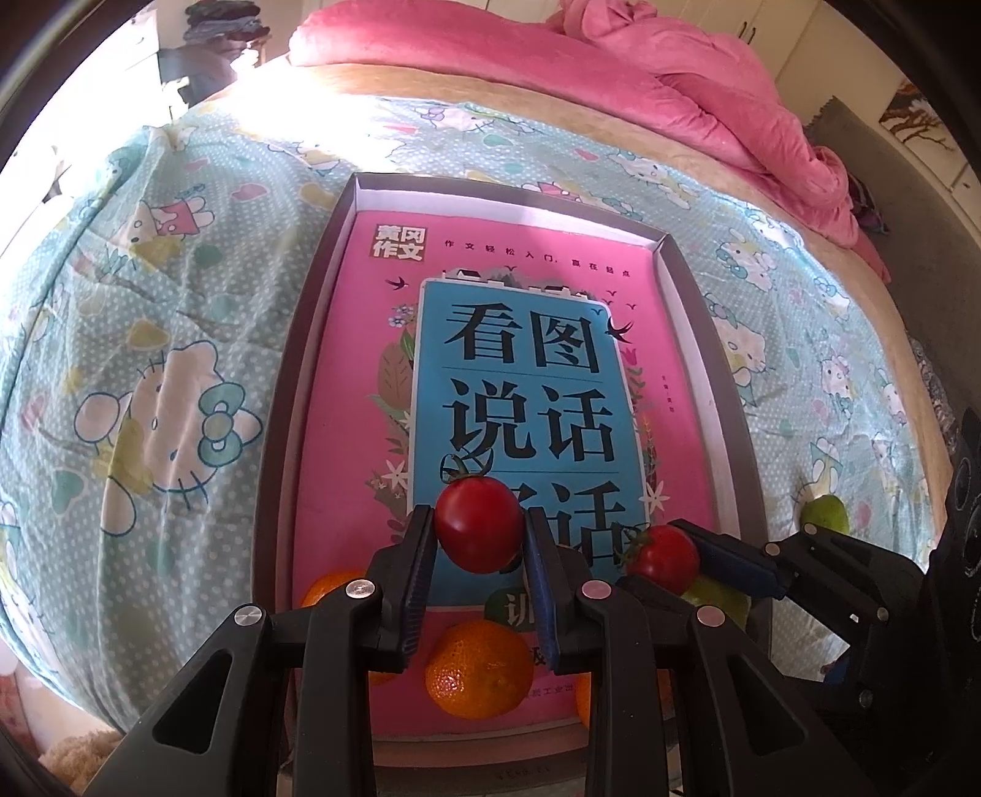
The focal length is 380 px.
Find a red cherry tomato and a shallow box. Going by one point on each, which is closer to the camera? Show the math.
Red cherry tomato: at (480, 532), depth ≈ 10.7 cm
Shallow box: at (276, 429), depth ≈ 12.8 cm
Comparison: 10.7 < 12.8
Answer: red cherry tomato
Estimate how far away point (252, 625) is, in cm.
6.1
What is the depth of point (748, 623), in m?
0.14
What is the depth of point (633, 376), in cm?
20.2
